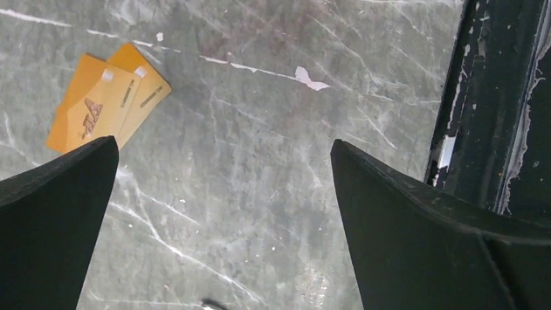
Query: Moving left or right — which one takes the gripper toward the orange-gold card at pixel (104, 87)?
Result: Left.
Query: Picture the gripper moving 0.27 m forward the way it points: would its fingertips end up past the orange-gold card? Answer yes or no.
Result: Yes.
